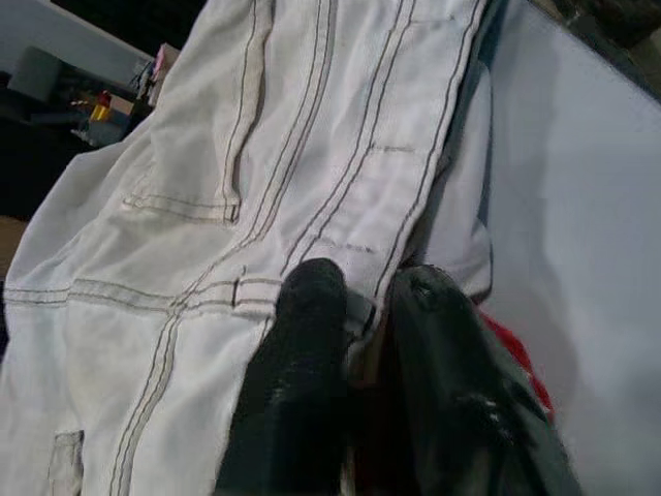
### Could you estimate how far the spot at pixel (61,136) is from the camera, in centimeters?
Around 90.6 cm.

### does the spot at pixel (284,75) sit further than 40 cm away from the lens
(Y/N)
N

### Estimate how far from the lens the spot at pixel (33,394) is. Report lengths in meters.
0.252 m or so.

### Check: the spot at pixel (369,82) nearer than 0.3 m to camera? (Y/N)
Y

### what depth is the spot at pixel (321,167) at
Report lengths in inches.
Depth: 6.3 in.

